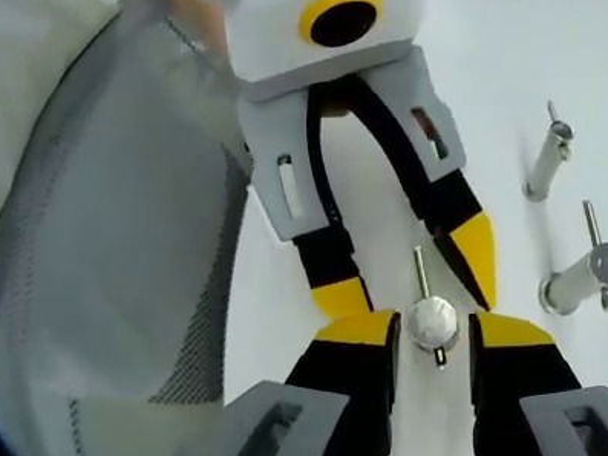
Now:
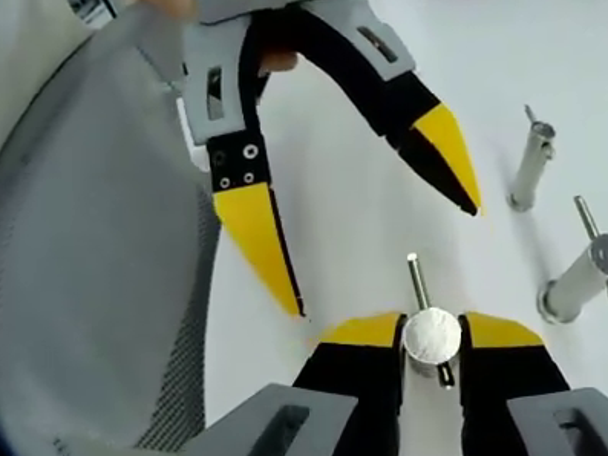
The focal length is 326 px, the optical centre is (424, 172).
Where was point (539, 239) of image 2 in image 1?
[549, 230]
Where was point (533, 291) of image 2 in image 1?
[537, 280]
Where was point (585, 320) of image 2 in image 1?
[582, 315]
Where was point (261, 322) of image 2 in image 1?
[282, 287]
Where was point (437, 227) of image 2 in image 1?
hidden
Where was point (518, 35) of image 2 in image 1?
[551, 17]
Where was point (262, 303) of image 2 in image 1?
[284, 270]
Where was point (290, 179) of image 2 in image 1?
hidden
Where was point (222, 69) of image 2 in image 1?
moved
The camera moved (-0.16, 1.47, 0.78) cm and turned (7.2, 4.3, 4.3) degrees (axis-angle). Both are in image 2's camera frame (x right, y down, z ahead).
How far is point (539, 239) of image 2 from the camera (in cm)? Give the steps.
Same point in image 1: (549, 230)
Lens distortion: too large to triangulate
Depth ≈ 18.5 cm
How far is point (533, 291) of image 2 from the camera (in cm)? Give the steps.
Same point in image 1: (537, 280)
Lens distortion: too large to triangulate
Depth ≈ 16.5 cm
